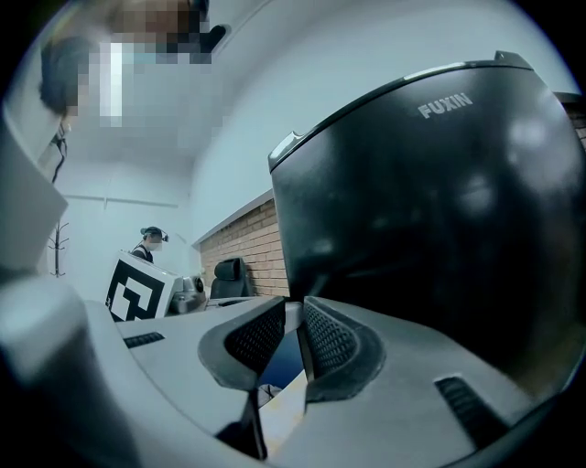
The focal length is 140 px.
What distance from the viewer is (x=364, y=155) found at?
11.2 centimetres

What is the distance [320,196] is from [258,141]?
3.074 feet

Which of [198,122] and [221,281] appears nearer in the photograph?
[221,281]

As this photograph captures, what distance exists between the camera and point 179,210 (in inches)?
78.95

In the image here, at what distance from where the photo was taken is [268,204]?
943 millimetres

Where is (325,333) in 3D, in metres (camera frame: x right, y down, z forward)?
(0.020, 0.066, 0.074)

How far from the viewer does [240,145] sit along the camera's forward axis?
1001 millimetres

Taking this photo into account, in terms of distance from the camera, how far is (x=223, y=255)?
138.8 centimetres

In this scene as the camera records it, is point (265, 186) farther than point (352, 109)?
Yes

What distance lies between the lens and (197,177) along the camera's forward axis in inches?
74.09

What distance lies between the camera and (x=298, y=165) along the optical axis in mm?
147

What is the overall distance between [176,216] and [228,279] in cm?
190.6

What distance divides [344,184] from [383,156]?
0.145ft

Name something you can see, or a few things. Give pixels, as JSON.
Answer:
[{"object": "glossy door", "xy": [430, 211]}]

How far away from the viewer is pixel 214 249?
157.6cm

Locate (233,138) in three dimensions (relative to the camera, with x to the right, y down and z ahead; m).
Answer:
(-0.559, -0.843, 1.103)

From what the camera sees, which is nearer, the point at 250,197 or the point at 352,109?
the point at 352,109

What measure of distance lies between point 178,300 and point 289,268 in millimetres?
121
